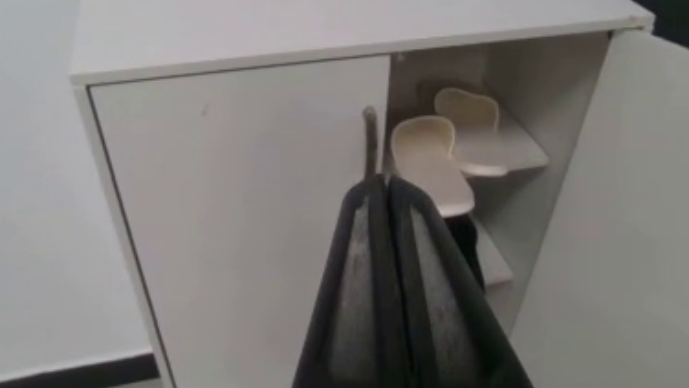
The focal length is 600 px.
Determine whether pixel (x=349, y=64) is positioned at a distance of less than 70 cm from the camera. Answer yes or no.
yes
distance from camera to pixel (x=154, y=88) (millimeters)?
458 mm
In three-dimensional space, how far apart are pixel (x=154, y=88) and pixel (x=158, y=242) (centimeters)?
15.6 cm
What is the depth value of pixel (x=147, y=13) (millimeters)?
518 mm
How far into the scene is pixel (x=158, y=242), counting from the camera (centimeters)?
54.9 cm
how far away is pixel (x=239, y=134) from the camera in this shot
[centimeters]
50.5 cm
